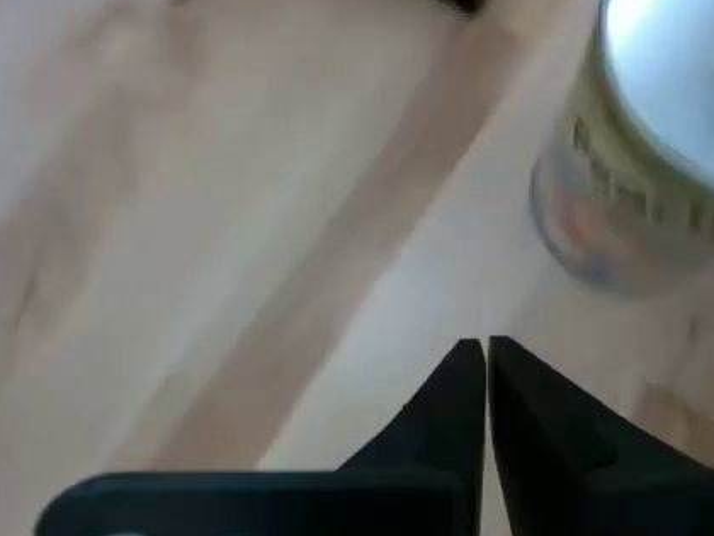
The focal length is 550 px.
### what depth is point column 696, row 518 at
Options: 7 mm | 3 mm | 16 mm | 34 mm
34 mm

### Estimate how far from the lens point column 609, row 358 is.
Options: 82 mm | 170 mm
170 mm

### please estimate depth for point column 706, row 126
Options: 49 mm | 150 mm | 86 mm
86 mm

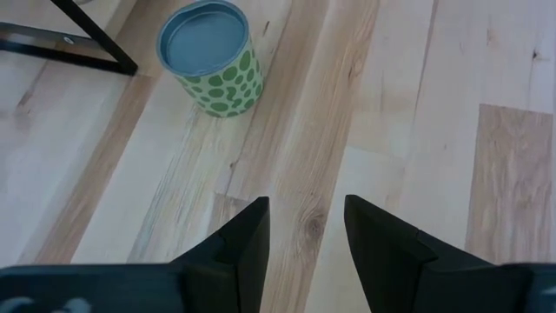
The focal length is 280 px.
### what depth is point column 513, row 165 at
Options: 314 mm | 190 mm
190 mm

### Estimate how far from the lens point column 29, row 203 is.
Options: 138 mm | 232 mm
232 mm

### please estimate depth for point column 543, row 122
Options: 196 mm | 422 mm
196 mm

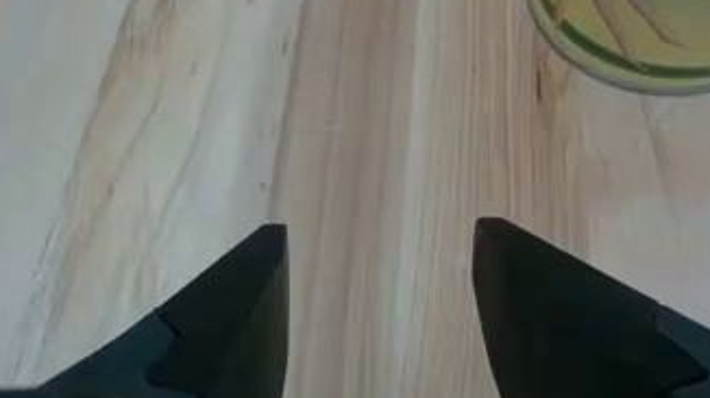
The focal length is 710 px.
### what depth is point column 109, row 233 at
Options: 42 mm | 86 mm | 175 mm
175 mm

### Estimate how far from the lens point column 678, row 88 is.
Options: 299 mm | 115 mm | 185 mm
185 mm

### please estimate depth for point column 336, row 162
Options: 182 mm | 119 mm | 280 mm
182 mm

